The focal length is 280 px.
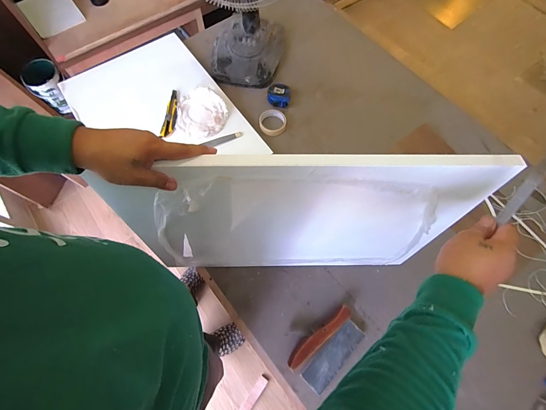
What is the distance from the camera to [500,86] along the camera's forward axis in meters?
1.688

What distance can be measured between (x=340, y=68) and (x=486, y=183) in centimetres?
72.0

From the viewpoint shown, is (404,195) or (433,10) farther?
(433,10)

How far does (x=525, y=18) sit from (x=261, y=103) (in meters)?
2.262

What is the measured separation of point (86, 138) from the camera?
336 mm

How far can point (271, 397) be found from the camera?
1113 millimetres

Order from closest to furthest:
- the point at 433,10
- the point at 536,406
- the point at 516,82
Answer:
1. the point at 536,406
2. the point at 516,82
3. the point at 433,10

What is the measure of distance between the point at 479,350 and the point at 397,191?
55.2 cm

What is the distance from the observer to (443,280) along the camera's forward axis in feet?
1.106

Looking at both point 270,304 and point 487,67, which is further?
point 487,67

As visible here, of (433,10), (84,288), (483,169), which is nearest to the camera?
(84,288)

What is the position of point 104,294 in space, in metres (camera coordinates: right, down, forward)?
(-0.165, 0.088, 0.274)

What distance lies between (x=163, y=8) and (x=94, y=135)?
138.3cm

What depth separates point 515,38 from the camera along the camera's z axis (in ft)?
6.206

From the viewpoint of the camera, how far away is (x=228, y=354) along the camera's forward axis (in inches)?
46.34

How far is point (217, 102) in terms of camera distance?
884 mm

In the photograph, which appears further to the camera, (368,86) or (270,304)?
(368,86)

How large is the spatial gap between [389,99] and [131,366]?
1031 mm

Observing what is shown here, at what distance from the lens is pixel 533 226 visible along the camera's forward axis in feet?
2.669

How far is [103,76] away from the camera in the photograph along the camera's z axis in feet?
3.266

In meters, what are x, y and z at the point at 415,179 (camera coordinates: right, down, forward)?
(0.215, -0.038, 0.421)

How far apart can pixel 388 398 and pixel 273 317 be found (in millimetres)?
465

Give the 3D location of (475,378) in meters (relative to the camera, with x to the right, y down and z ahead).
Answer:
(0.488, 0.417, 0.671)
